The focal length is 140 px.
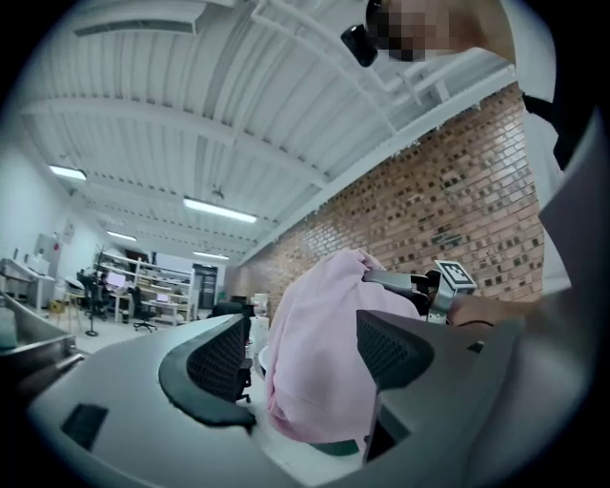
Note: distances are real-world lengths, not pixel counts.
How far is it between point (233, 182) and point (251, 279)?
286.5 centimetres

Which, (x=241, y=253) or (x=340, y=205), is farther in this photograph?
(x=241, y=253)

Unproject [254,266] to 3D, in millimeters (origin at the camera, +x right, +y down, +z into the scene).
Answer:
(-1413, 700, 4003)

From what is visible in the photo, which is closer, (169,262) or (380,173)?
(380,173)

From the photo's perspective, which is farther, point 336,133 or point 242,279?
point 242,279

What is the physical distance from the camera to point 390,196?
1147mm

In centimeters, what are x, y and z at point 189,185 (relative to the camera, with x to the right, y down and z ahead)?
(-195.9, -98.3, 200.4)

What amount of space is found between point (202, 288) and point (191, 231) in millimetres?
2315

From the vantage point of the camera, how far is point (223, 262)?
4.718 m

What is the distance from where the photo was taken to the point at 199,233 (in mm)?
3559

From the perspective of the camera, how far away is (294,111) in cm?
117.5

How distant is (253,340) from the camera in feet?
7.147

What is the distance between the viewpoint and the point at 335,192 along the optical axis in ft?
5.780

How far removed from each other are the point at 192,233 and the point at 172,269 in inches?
71.54

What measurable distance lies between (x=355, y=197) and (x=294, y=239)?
1235 millimetres

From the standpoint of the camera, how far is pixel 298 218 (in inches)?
94.09

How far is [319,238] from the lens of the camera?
6.110 feet
